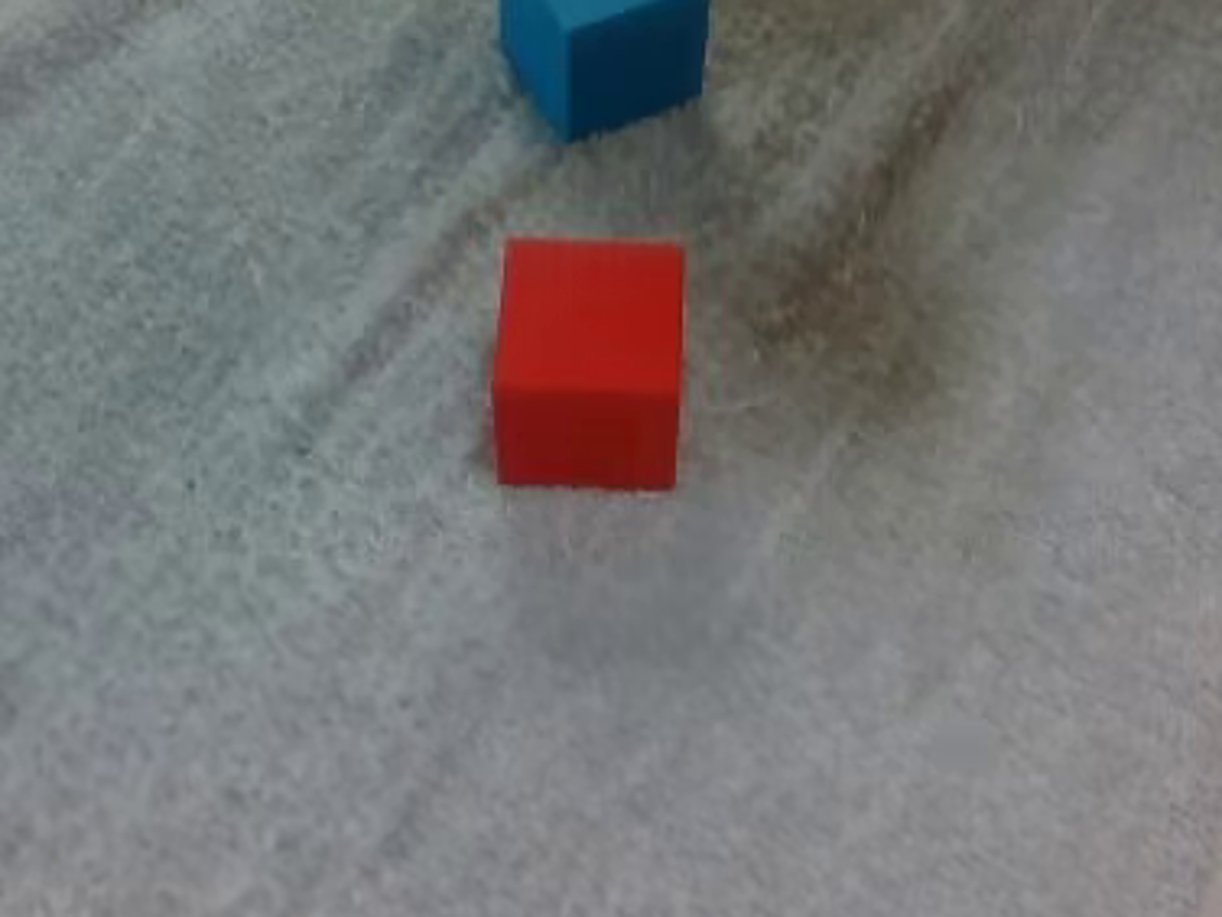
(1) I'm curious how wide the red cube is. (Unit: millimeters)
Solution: 35 mm
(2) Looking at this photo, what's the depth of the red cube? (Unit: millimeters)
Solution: 373 mm
